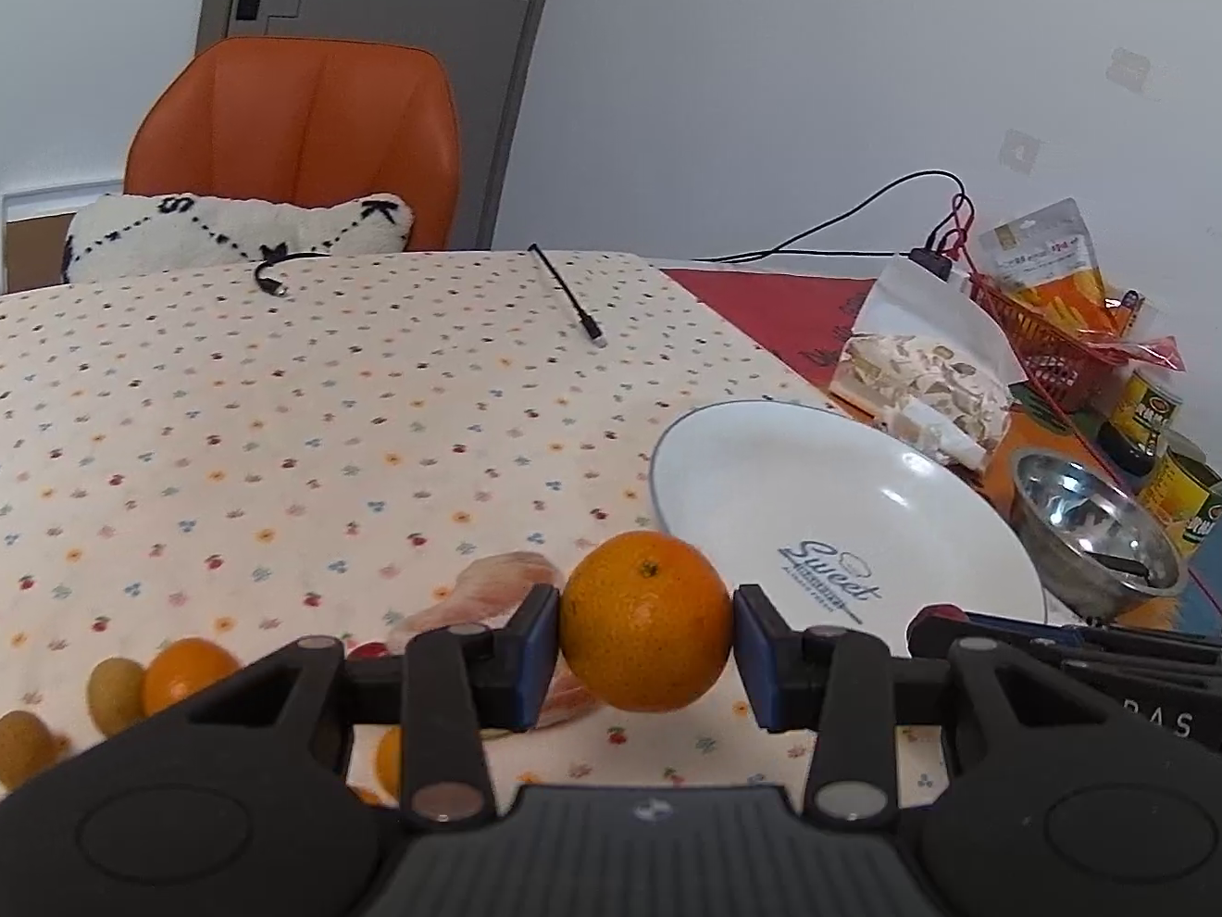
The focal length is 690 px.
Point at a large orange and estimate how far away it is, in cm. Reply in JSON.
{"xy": [645, 609], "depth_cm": 13.6}
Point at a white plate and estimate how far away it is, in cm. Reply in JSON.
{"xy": [799, 501], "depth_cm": 36.9}
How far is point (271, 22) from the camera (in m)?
1.20
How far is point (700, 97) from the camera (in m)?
1.22
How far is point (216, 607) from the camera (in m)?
0.22
